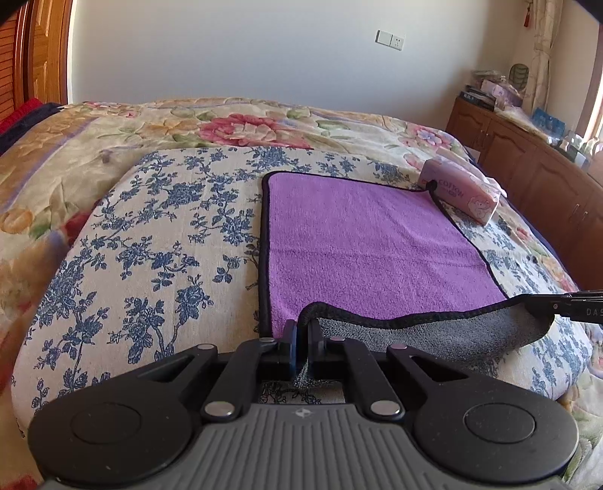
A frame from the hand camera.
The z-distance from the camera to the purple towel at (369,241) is 296 mm.
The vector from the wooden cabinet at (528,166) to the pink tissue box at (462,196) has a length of 1050 mm.
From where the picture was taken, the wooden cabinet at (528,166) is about 984 mm away.
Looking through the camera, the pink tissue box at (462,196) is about 425 mm away.
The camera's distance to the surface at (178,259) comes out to 230 mm.
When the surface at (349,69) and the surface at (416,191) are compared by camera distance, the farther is the surface at (349,69).
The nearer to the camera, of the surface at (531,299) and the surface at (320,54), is the surface at (531,299).
